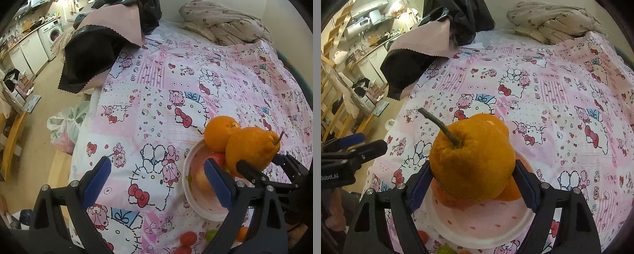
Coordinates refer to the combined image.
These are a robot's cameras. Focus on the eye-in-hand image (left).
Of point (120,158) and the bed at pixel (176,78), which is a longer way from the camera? The bed at pixel (176,78).
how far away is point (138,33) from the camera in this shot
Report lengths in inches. About 13.6 in.
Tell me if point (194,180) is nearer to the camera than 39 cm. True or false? True.
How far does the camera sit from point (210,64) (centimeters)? About 43.4 cm.
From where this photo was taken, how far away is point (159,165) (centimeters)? About 23.5 cm.
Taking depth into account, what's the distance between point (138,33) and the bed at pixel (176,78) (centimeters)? About 22.7 cm.
